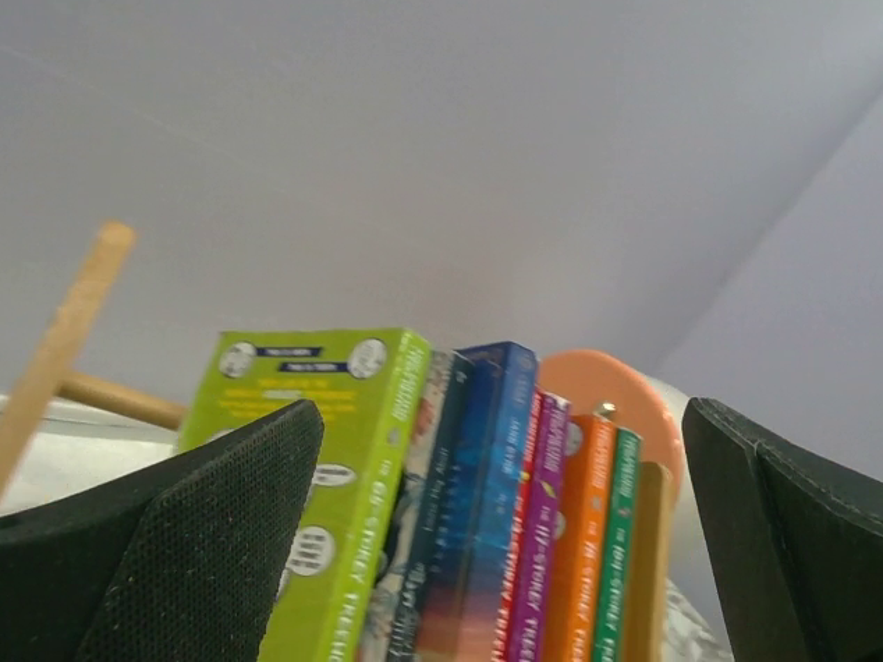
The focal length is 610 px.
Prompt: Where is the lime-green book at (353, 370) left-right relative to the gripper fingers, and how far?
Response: Estimate: 82 mm left.

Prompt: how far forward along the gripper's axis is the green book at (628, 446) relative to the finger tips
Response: I'd say 117 mm.

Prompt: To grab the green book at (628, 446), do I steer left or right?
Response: Right, no doubt.

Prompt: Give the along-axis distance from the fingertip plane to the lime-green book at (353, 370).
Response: 104 mm from the fingertips.

